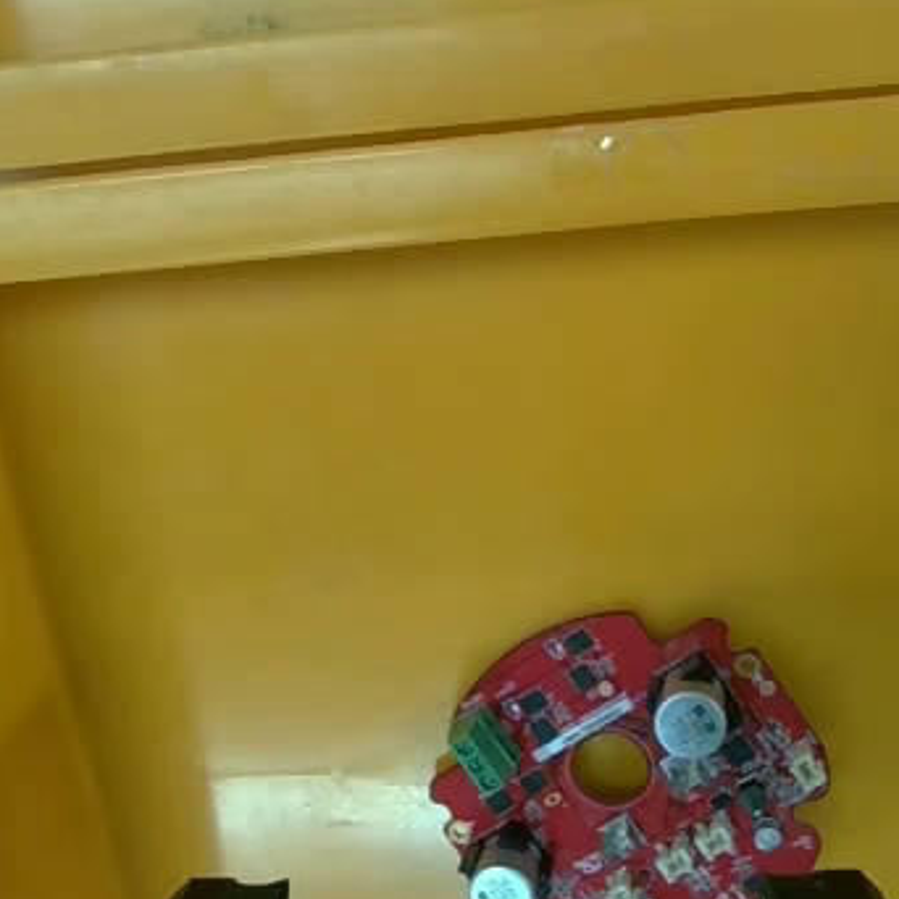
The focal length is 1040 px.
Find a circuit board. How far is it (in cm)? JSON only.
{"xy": [626, 787], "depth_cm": 25.2}
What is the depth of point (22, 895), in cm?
23.8
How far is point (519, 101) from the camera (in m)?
0.148
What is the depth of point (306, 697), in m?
0.255
